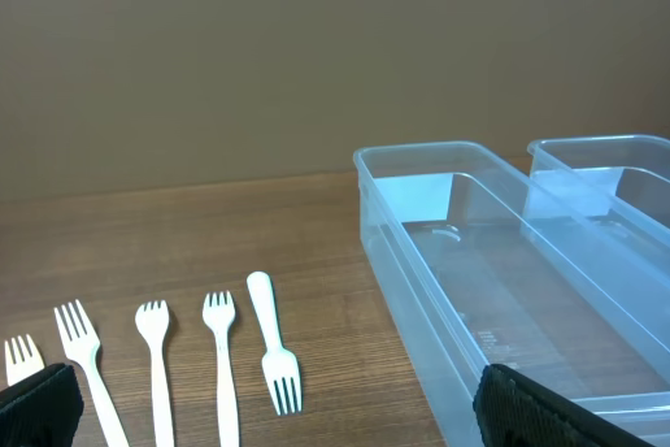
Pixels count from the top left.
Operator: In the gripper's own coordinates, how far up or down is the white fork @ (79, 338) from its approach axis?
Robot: You'd move 16.3 cm down.
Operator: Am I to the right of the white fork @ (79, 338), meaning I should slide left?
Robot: yes
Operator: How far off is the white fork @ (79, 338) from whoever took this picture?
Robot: Roughly 35.7 cm from the viewpoint.
